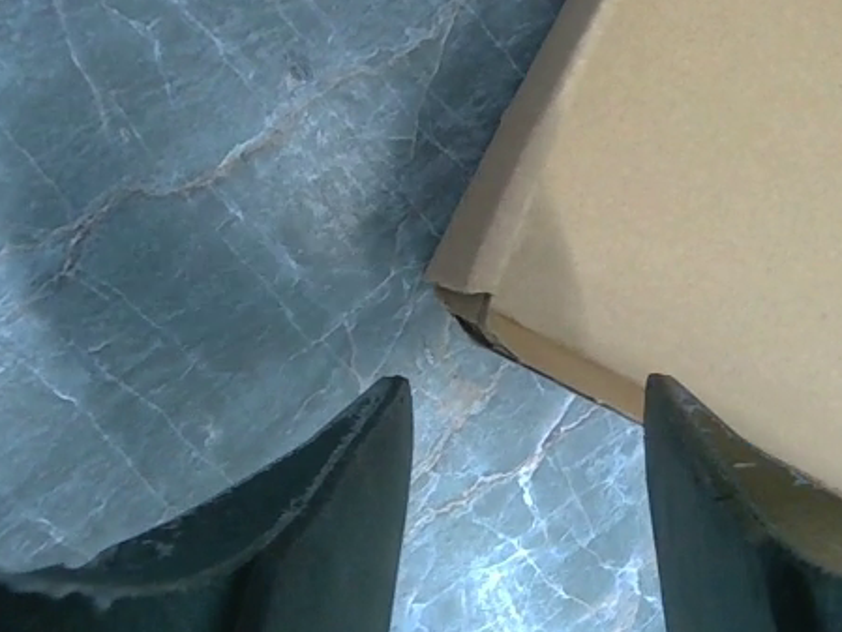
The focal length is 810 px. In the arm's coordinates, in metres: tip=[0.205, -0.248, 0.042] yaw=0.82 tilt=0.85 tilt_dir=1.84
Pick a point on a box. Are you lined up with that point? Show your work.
Box: pixel (769, 222)
Going straight down, the gripper lands at: (445, 354)
Error right in the image ≈ 0.090 m
Error up in the image ≈ 0.025 m
Image right, in the arm's axes = (cos(yaw), sin(yaw)) = (cos(0.82), sin(0.82)) = (0.682, 0.731)
Image up, in the arm's axes = (-sin(yaw), cos(yaw)) = (-0.731, 0.682)
Move = error right × image right + error up × image up = 0.090 × (0.682, 0.731) + 0.025 × (-0.731, 0.682) = (0.043, 0.083) m
Goal = tip + move = (0.205, -0.248) + (0.043, 0.083) = (0.248, -0.165) m
Distance to move = √(0.043² + 0.083²) = 0.093 m
Lined up (within 0.02 m)? 0.093 ≥ 0.02, so no
